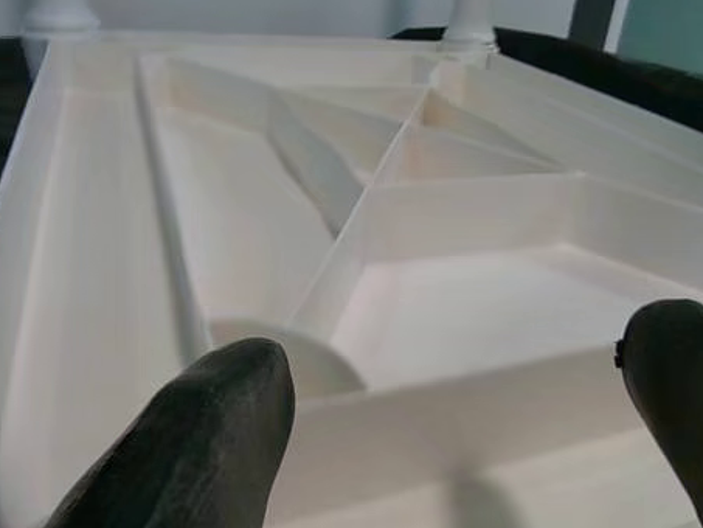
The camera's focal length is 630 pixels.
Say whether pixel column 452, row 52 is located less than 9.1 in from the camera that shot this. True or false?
False.

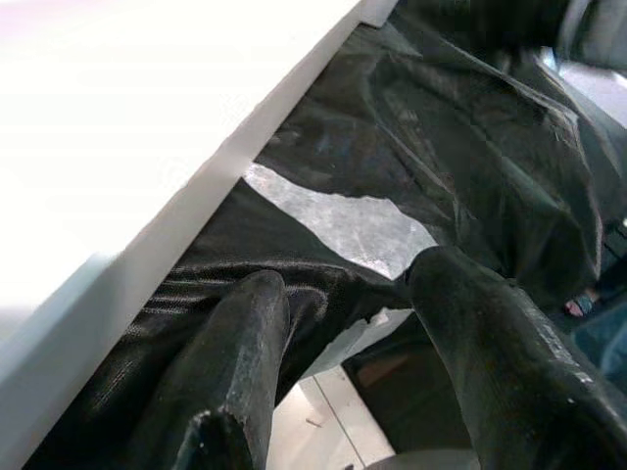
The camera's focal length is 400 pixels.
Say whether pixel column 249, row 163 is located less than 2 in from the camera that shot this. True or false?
False.

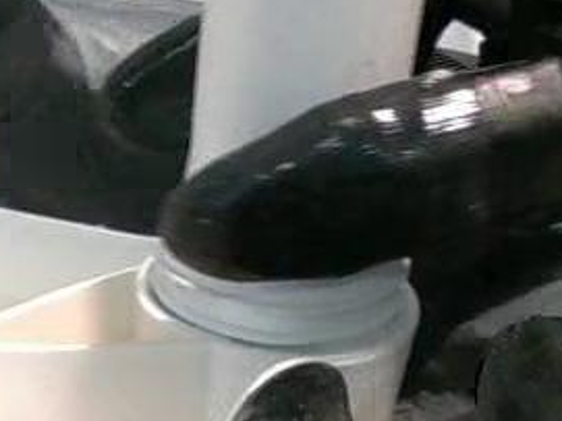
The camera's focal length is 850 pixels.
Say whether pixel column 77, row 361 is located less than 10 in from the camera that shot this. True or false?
True.

